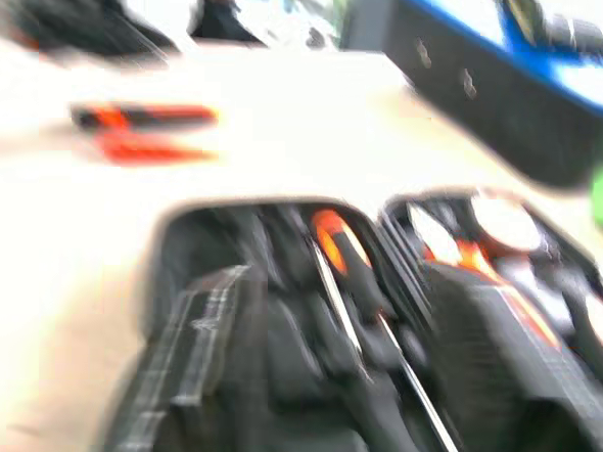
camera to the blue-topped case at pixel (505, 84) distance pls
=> 41.1 cm
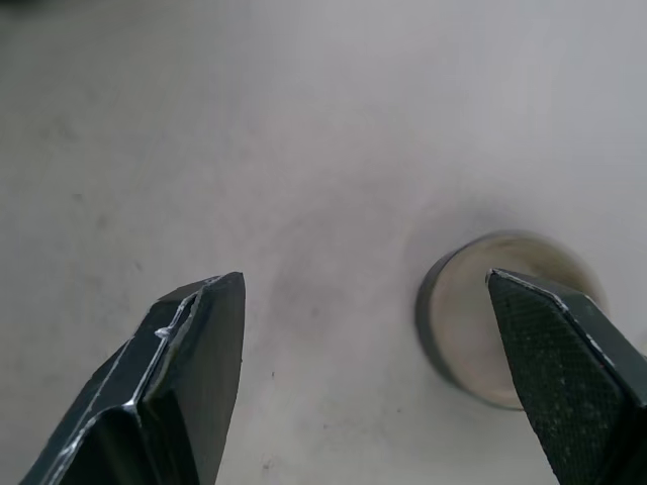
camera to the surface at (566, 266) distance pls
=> 12.9 cm
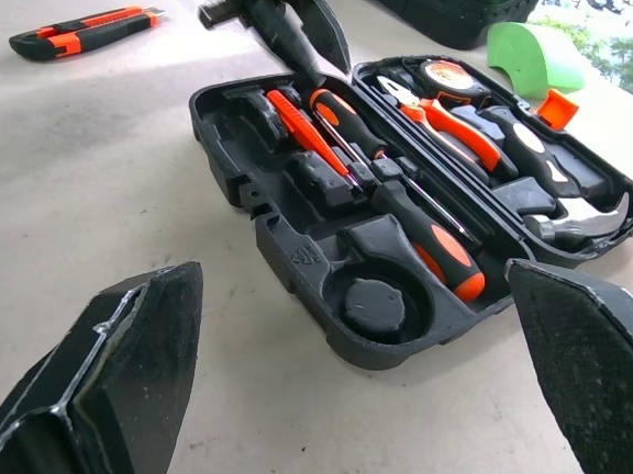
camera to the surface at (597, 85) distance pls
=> 48.5 cm
